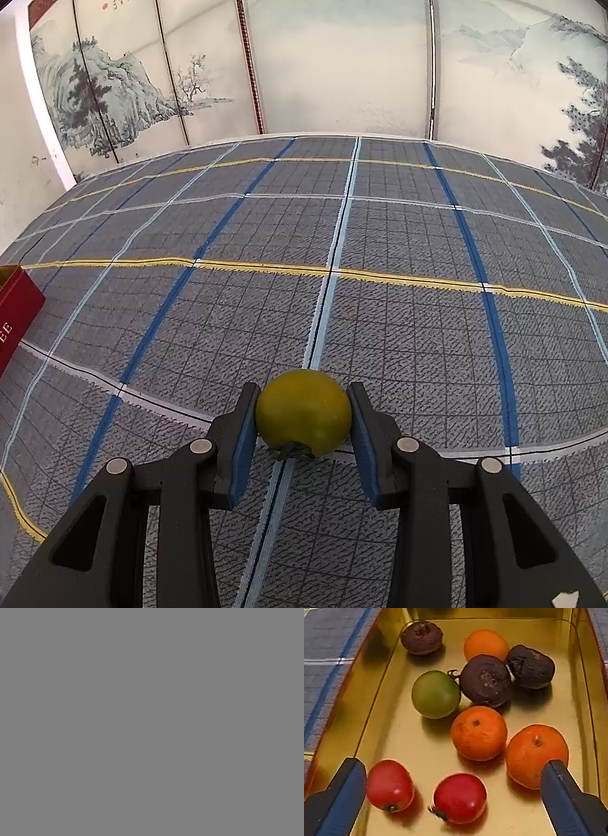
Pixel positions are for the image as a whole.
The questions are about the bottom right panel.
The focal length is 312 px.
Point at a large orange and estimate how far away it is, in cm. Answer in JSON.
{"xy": [537, 756], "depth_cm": 17.3}
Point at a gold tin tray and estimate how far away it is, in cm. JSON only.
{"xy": [595, 663], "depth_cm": 20.3}
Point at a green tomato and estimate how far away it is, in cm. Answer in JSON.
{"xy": [435, 694], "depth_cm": 21.6}
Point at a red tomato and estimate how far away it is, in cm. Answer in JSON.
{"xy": [459, 798], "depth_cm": 16.8}
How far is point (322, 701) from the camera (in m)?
0.270
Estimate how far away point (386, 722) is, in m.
0.244
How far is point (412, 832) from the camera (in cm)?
18.3
